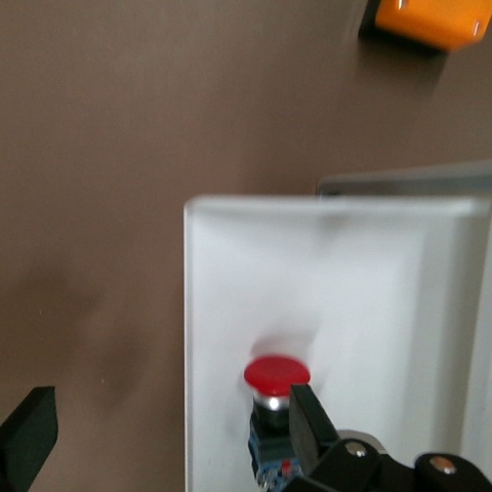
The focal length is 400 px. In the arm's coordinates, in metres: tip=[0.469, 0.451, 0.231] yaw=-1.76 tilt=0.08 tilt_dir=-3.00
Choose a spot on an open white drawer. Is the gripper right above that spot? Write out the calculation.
Open white drawer: at (217, 306)
Where the gripper would land: (179, 263)
Error right in the image ≈ 0.025 m
Error up in the image ≈ 0.011 m (measured parallel to the ground, though from here the point appears below the landing spot)
Image right, in the arm's axes = (cos(yaw), sin(yaw)) = (cos(-1.76), sin(-1.76)) = (-0.188, -0.982)
Image up, in the arm's axes = (-sin(yaw), cos(yaw)) = (0.982, -0.188)
Move = error right × image right + error up × image up = 0.025 × (-0.188, -0.982) + 0.011 × (0.982, -0.188) = (0.006, -0.027) m
Goal = tip + move = (0.469, 0.451) + (0.006, -0.027) = (0.475, 0.424) m
Distance to move = √(0.006² + (-0.027)²) = 0.028 m
Lined up (within 0.02 m)? 0.028 ≥ 0.02, so no
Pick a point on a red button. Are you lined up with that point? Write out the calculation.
Red button: at (276, 373)
Where the gripper would land: (179, 263)
Error right in the image ≈ 0.058 m
Error up in the image ≈ -0.025 m
Image right, in the arm's axes = (cos(yaw), sin(yaw)) = (cos(-1.76), sin(-1.76)) = (-0.188, -0.982)
Image up, in the arm's axes = (-sin(yaw), cos(yaw)) = (0.982, -0.188)
Move = error right × image right + error up × image up = 0.058 × (-0.188, -0.982) + (-0.025) × (0.982, -0.188) = (-0.035, -0.052) m
Goal = tip + move = (0.469, 0.451) + (-0.035, -0.052) = (0.434, 0.399) m
Distance to move = √((-0.035)² + (-0.052)²) = 0.063 m
Lined up (within 0.02 m)? 0.063 ≥ 0.02, so no
